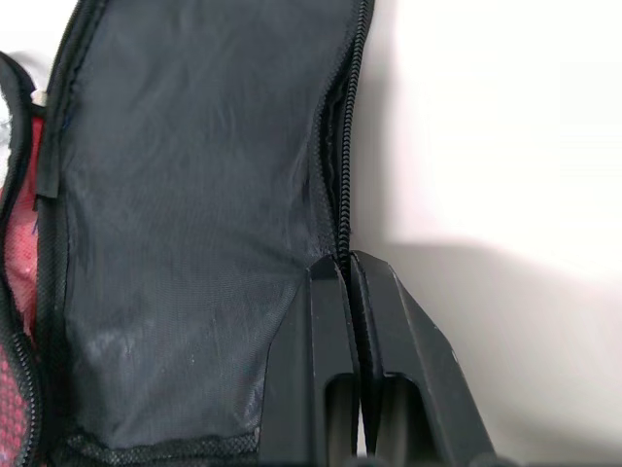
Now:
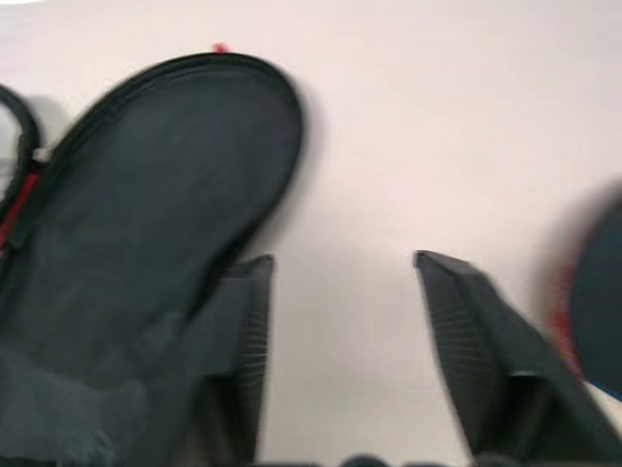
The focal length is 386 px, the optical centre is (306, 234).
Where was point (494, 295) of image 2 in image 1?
on the gripper
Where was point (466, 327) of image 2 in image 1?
on the gripper
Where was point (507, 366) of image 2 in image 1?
on the gripper
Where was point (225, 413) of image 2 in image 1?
on the gripper
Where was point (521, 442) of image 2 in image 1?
on the gripper
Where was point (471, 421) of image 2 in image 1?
on the gripper
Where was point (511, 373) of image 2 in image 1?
on the gripper
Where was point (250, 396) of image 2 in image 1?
on the gripper
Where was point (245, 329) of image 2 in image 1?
on the gripper
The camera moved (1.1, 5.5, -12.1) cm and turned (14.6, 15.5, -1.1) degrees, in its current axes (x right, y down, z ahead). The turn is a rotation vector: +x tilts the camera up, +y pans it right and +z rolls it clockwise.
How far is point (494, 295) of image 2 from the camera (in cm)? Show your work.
Same point in image 1: it moves with the camera, so can't triangulate
Depth ~ 7.4 cm
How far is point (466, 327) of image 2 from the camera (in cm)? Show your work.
Same point in image 1: it moves with the camera, so can't triangulate
Depth ~ 7.1 cm
